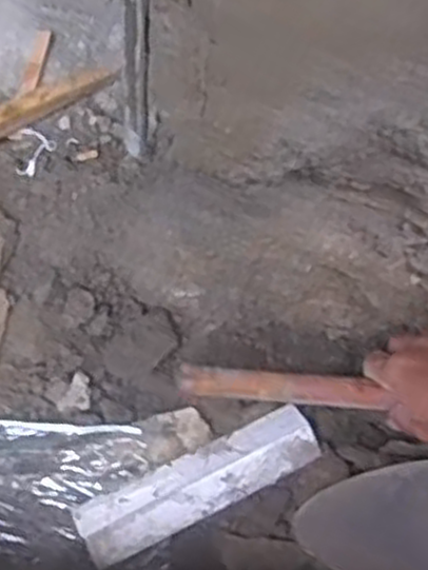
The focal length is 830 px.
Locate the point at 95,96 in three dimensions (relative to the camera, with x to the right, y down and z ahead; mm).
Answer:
(-123, -195, 852)

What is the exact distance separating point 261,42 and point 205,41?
0.119 ft

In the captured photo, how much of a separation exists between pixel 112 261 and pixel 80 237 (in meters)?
0.039

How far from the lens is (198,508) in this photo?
0.696 m

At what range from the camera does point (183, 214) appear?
727 mm

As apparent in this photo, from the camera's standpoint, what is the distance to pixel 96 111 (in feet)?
2.765

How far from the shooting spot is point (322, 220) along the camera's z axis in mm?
706

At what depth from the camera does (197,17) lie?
519mm

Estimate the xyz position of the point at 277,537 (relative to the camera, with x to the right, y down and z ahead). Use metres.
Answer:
(0.051, 0.205, 0.677)

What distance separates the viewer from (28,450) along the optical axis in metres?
0.724

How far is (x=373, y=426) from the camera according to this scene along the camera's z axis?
0.745 metres

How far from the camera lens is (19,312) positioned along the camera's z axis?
75.9 cm

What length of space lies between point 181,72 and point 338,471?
354mm

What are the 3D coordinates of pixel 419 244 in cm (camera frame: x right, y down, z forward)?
(17.0, -3.3, 71.0)

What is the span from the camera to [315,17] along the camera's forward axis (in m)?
0.514
